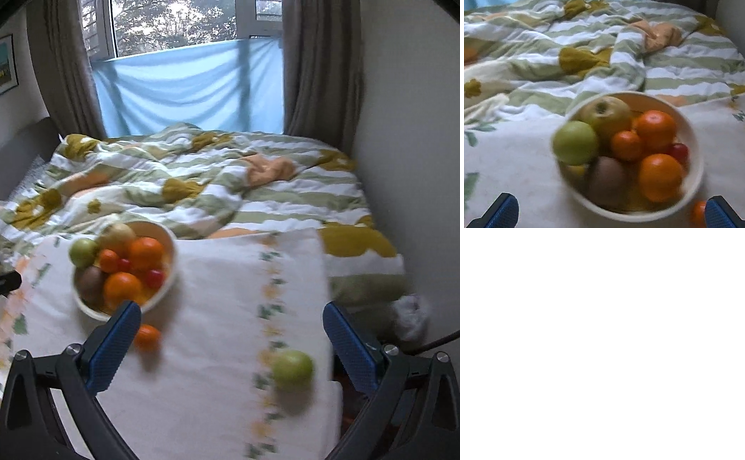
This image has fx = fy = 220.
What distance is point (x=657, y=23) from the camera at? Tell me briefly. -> About 0.945 m from the camera.
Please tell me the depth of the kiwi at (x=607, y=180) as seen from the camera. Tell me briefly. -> I'd say 0.243 m.
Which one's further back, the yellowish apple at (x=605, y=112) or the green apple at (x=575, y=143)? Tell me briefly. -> Farther: the yellowish apple
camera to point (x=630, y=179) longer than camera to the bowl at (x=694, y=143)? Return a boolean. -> False
